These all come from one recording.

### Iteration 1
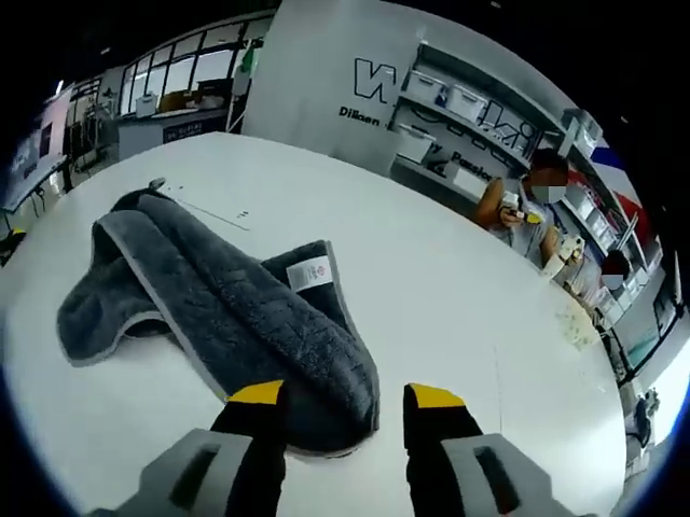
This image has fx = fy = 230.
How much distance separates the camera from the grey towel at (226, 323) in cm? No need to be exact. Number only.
19

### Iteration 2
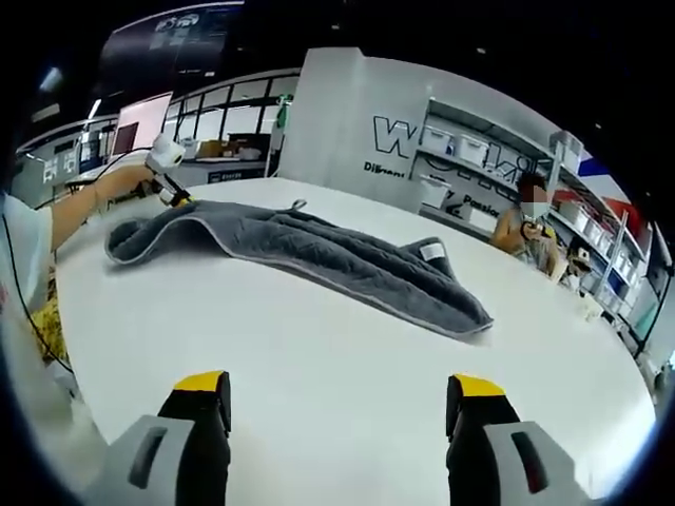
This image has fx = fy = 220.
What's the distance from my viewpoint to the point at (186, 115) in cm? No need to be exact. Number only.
329
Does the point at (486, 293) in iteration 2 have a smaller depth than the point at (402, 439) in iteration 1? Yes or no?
no
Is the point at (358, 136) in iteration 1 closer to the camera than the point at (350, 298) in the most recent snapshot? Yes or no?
no
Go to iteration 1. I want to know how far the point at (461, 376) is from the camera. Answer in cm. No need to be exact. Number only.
25
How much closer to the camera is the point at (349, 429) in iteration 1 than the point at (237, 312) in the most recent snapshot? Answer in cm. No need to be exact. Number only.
5
